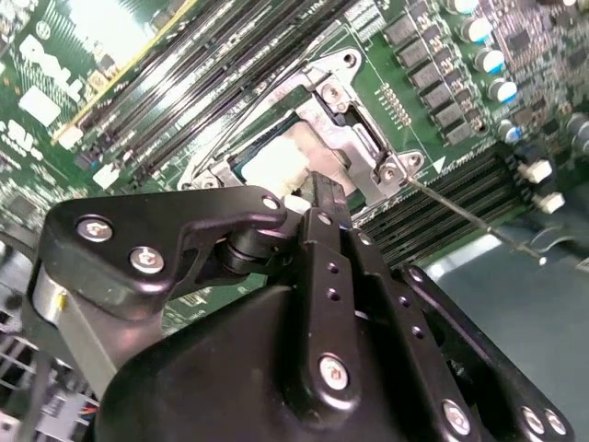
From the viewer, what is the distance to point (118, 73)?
0.490ft

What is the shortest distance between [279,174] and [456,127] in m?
0.08

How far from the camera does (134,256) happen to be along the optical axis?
71 millimetres

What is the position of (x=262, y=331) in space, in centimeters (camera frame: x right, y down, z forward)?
(-0.6, 2.3, 7.3)

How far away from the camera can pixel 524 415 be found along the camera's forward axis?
3.10 inches

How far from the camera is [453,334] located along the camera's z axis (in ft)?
0.34

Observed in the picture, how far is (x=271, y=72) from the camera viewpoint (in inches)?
5.91

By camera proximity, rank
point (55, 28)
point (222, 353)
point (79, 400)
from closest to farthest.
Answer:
point (222, 353), point (55, 28), point (79, 400)

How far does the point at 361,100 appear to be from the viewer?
0.16 metres

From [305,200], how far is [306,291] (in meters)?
0.06

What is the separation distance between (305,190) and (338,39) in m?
0.06

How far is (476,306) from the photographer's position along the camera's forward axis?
0.581 feet

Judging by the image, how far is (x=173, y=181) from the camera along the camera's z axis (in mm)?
179

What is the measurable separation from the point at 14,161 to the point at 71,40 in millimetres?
68

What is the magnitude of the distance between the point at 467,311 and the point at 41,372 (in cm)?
20.7

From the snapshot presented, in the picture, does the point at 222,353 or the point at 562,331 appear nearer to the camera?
the point at 222,353

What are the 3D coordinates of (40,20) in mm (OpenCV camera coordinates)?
(-98, -76, 140)

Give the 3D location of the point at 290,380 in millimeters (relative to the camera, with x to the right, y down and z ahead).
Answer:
(-1, 28, 63)

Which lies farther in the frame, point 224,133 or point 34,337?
point 224,133

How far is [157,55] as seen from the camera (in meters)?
0.14

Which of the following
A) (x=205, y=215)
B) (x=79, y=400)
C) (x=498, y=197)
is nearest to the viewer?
(x=205, y=215)

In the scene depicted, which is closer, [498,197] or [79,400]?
[498,197]

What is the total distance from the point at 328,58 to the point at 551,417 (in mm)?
136
